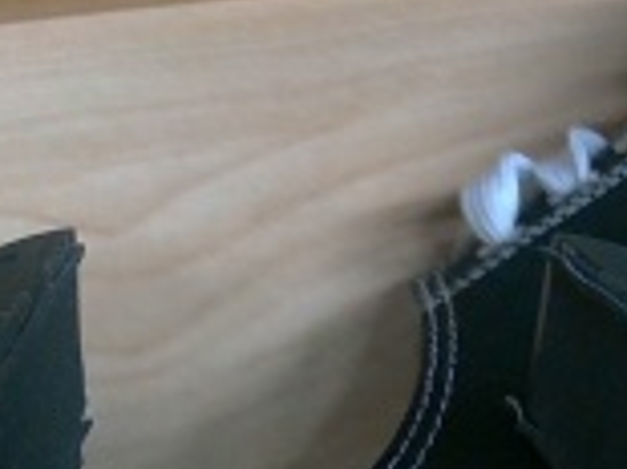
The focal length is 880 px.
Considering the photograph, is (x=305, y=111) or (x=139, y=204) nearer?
(x=139, y=204)

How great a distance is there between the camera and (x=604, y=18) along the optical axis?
0.795 feet

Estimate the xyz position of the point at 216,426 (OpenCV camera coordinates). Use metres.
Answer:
(-0.017, 0.033, 0.149)

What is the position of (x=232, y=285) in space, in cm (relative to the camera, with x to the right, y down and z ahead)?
(-1.6, 1.0, 16.6)

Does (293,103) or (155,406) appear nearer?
(155,406)

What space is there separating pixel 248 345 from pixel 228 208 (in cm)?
3.0

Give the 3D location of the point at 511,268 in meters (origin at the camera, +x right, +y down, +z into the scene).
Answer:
(0.034, 0.006, 0.156)

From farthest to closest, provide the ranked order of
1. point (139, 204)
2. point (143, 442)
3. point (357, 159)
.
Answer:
point (357, 159)
point (139, 204)
point (143, 442)

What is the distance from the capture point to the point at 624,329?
3.39 inches

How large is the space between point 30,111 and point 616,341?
0.129m

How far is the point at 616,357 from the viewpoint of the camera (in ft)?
0.287

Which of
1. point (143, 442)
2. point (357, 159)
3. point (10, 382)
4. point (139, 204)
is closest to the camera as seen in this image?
point (10, 382)

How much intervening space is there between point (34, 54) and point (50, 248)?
101 millimetres

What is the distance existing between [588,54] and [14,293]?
7.24 inches

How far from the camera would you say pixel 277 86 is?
7.77 inches

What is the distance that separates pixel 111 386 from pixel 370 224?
0.211 feet

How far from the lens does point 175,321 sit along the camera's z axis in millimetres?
158

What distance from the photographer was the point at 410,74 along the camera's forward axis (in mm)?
211

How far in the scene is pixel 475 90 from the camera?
8.40 inches

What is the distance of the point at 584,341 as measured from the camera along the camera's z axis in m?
0.093

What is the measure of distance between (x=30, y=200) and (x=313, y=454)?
0.071 m

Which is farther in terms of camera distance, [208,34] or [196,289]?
[208,34]

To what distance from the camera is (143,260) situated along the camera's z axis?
164mm
